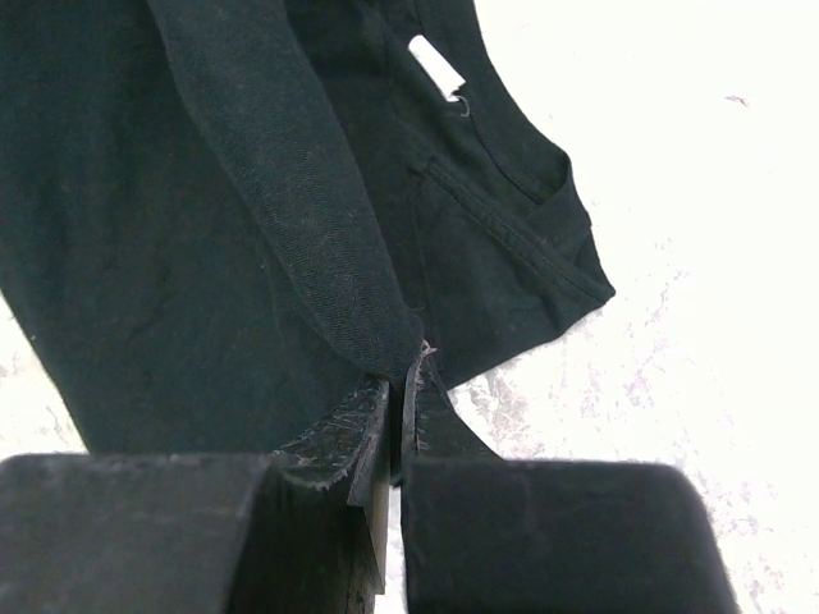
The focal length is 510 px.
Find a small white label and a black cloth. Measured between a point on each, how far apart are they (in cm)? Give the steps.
Small white label: pixel (439, 69), depth: about 24.1 cm
Black cloth: pixel (209, 278), depth: about 24.0 cm
Gap across the image: about 14.9 cm
Depth gap = 24.1 - 24.0 = 0.1 cm
Total distance = sqrt(gap across the image^2 + depth gap^2) = sqrt(14.9^2 + 0.1^2) = 14.9 cm
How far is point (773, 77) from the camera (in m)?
0.263
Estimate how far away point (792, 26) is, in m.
0.263
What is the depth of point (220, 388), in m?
0.240
